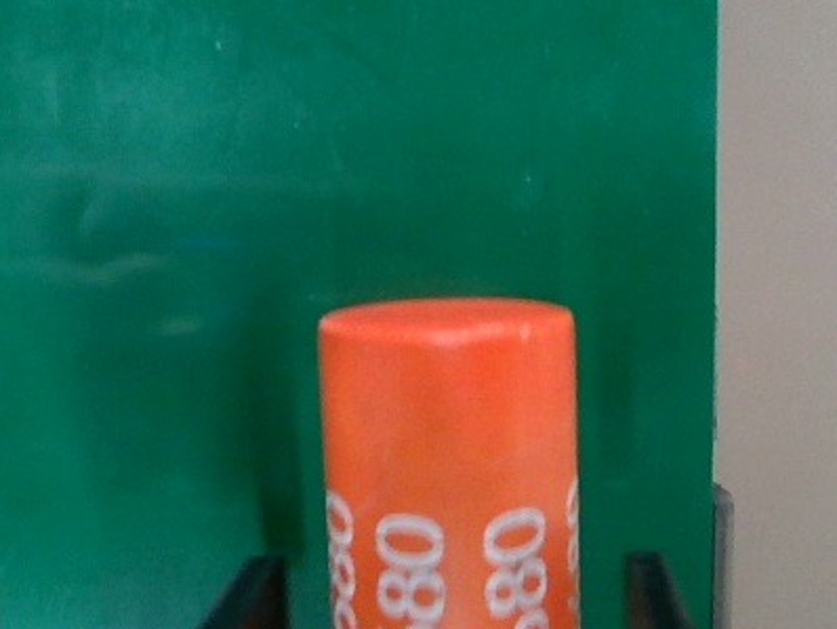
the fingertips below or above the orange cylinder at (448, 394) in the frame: Below.
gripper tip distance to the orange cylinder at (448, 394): 63mm.
